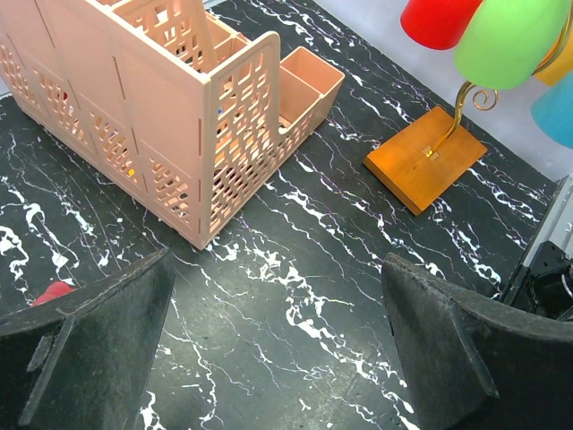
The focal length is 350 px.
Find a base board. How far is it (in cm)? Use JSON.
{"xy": [416, 178], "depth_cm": 54.4}
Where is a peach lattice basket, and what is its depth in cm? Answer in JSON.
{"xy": [188, 111], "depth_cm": 23.6}
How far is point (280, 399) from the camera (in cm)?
38.4
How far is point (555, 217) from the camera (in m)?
0.600
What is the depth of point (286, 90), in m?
0.519
